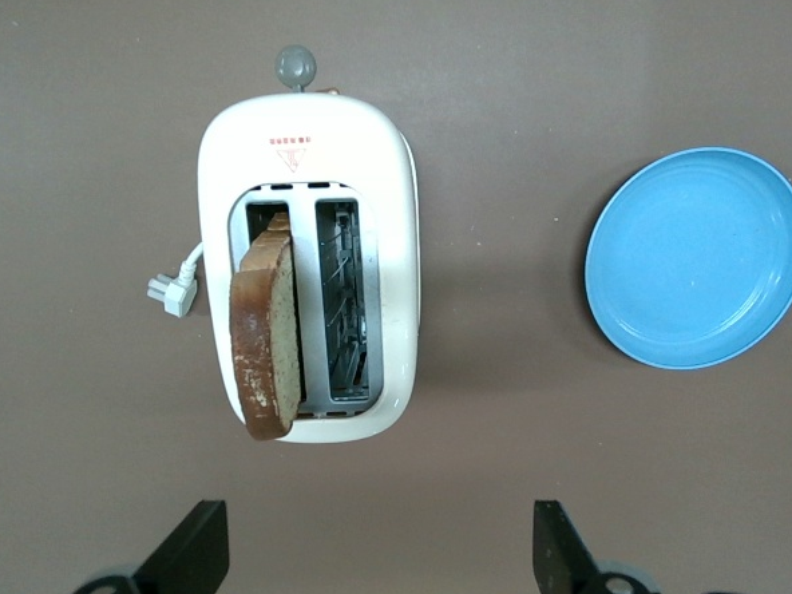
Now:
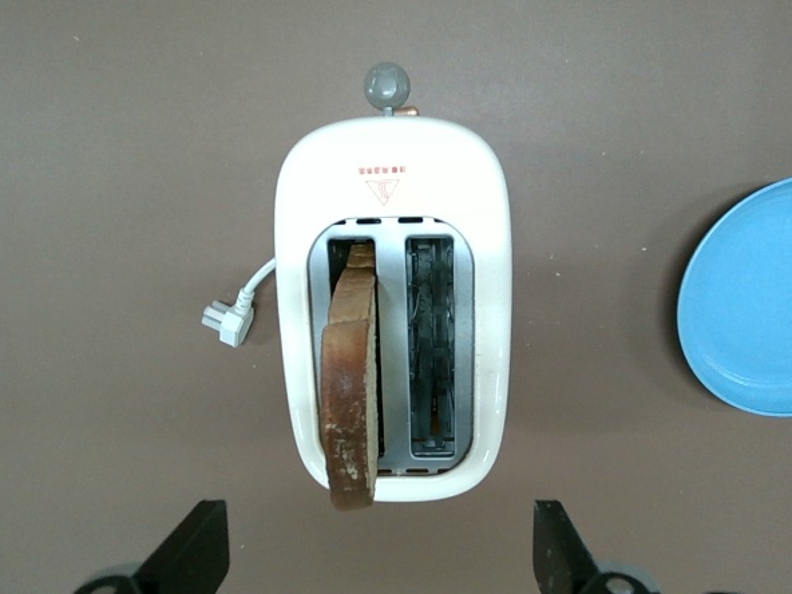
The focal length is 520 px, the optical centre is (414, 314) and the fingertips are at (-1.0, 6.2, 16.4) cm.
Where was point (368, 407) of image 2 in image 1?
[277, 345]
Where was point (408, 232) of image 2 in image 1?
[317, 196]
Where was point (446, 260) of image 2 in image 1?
[354, 222]
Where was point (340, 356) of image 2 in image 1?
[246, 297]
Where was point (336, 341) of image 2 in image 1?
[242, 284]
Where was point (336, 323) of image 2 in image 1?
[245, 271]
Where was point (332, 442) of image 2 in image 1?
[241, 372]
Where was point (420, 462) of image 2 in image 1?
[339, 405]
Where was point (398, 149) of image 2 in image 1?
[304, 121]
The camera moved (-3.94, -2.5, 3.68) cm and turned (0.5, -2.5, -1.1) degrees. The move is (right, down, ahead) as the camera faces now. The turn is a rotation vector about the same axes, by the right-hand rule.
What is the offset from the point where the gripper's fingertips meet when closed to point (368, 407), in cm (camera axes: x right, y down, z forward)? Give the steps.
In image 1: (277, 345)
Lens distortion: small
Without the rotation = (277, 345) rotated by (-0.5, 2.5, 1.1) degrees = (300, 347)
Shift in x = 300 - 368 = -68 px
Pixels from centre = 300 - 414 = -114 px
Depth = (focal length · move right - pixels from centre · move ahead) / shift = (520 · (-3.94) - (-114) · 3.68) / (-68) = (-2048.8 - (-419.52)) / (-68) = -1629.28 / (-68) = 24.0 cm
Right of the camera = (x - centre x) · depth / focal length = (368 - 414) · 24.0 / 520 = -2.1 cm
Down from the camera = (y - centre y) · depth / focal length = (407 - 314) · 24.0 / 520 = 4.3 cm
Offset = (right, down, depth) - fingertips = (-2.1, 4.3, 24.0) - (-1.0, 6.2, 16.4) = (-1.1, -1.9, 7.6) cm
Would closing now pinch that exact spot? no
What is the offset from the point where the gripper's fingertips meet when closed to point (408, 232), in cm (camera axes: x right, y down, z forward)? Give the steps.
In image 1: (317, 196)
Lens distortion: small
Without the rotation = (317, 196) rotated by (-0.5, 2.5, 1.1) degrees = (343, 200)
Shift in x = 343 - 408 = -65 px
Pixels from centre = 343 - 414 = -71 px
Depth = (focal length · move right - pixels from centre · move ahead) / shift = (520 · (-3.94) - (-71) · 3.68) / (-65) = (-2048.8 - (-261.28)) / (-65) = -1787.52 / (-65) = 27.5 cm
Right of the camera = (x - centre x) · depth / focal length = (408 - 414) · 27.5 / 520 = -0.3 cm
Down from the camera = (y - centre y) · depth / focal length = (232 - 314) · 27.5 / 520 = -4.3 cm
Offset = (right, down, depth) - fingertips = (-0.3, -4.3, 27.5) - (-1.0, 6.2, 16.4) = (0.7, -10.5, 11.1) cm
Would closing now pinch that exact spot? no
